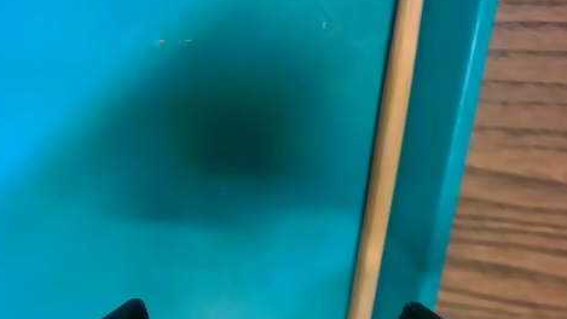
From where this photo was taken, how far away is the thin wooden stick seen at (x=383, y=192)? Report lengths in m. The depth is 0.118 metres.
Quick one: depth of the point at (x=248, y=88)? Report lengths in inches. Looks like 4.6 inches.
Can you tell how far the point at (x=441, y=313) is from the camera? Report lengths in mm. Its depth is about 133 millimetres.
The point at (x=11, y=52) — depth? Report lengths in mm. The point at (x=11, y=52) sits about 118 millimetres away.
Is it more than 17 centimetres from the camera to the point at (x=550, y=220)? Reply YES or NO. NO.
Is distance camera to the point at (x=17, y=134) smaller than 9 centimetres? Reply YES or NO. NO.
